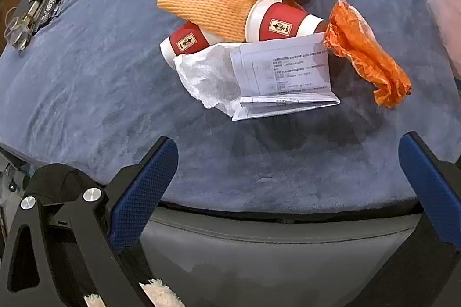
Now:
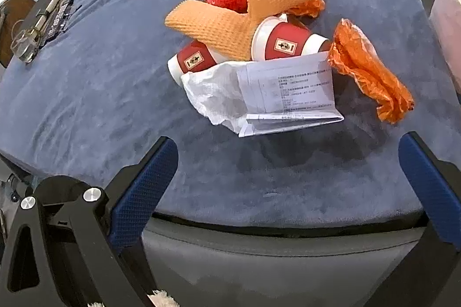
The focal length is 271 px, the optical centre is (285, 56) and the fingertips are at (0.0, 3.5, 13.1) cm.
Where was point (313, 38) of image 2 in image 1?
[308, 19]
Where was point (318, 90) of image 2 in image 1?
[313, 72]
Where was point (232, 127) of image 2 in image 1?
[225, 111]
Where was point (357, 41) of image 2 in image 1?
[354, 23]
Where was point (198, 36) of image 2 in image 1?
[191, 17]
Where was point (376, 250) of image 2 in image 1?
[371, 238]
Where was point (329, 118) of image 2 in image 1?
[325, 101]
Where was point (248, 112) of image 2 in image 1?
[242, 95]
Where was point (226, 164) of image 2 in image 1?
[219, 149]
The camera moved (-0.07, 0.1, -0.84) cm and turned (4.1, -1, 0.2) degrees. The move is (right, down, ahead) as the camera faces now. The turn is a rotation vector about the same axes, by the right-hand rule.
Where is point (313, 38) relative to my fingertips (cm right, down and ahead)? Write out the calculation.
Match in image 1: (308, 19)
Lens distortion: small
Without the rotation = (308, 19) rotated by (-4.1, 1, -0.2) degrees = (312, 38)
Parallax in x = 312 - 313 = -1 px, too small to triangulate
Depth ≈ 32.6 cm
Right of the camera = (x - centre x) × depth / focal length = (313 - 285) × 32.6 / 271 = 3.4 cm
Down from the camera = (y - centre y) × depth / focal length = (38 - 56) × 32.6 / 271 = -2.2 cm
Offset = (right, down, depth) - fingertips = (3.4, -2.2, 32.6) - (0.0, 3.5, 13.1) = (3.4, -5.7, 19.5) cm
Between the fingers? no
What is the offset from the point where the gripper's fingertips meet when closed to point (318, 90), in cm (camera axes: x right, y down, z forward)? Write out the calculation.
Match in image 1: (313, 72)
Lens distortion: small
Without the rotation = (313, 72) rotated by (-4.1, 1, -0.2) degrees = (318, 92)
Parallax in y = 92 - 90 = 2 px, too small to triangulate
Depth ≈ 32.3 cm
Right of the camera = (x - centre x) × depth / focal length = (318 - 285) × 32.3 / 271 = 3.9 cm
Down from the camera = (y - centre y) × depth / focal length = (90 - 56) × 32.3 / 271 = 4.1 cm
Offset = (right, down, depth) - fingertips = (3.9, 4.1, 32.3) - (0.0, 3.5, 13.1) = (3.9, 0.6, 19.2) cm
Between the fingers? no
